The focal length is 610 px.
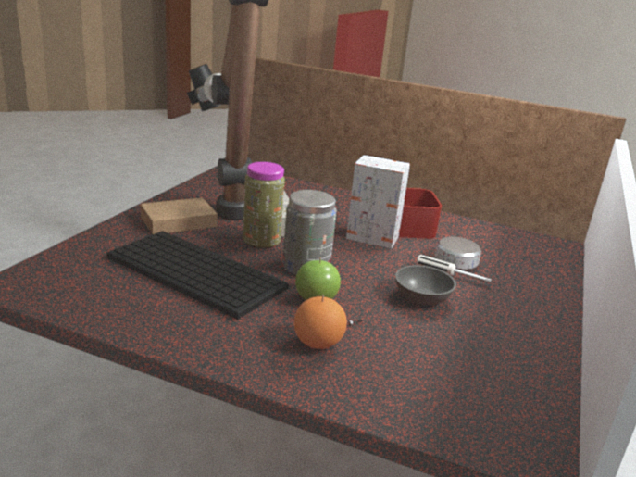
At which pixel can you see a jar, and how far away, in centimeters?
(263, 205), 113.4 centimeters

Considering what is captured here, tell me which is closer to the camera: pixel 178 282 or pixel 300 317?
pixel 300 317

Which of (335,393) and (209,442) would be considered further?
(209,442)

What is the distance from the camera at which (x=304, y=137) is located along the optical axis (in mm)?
1659

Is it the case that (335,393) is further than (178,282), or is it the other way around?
(178,282)

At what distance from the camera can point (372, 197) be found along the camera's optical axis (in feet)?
3.938

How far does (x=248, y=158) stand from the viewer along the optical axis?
1275mm

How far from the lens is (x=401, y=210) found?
124.2 centimetres

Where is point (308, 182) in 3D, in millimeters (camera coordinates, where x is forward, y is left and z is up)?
(1540, 23, 139)

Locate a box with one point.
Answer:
(377, 201)

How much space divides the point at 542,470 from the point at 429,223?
64.3 cm

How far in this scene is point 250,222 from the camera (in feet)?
3.791

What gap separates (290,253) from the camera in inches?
42.25

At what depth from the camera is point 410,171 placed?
1579 millimetres

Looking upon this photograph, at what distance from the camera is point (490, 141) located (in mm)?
1475

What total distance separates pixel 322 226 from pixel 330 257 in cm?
7.5

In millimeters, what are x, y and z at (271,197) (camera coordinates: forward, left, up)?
(1131, 85, 75)

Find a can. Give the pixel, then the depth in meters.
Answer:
[458, 252], 1.157 meters

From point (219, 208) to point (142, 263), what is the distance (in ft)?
0.900

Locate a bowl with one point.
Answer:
(425, 283)

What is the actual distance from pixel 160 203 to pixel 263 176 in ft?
0.879
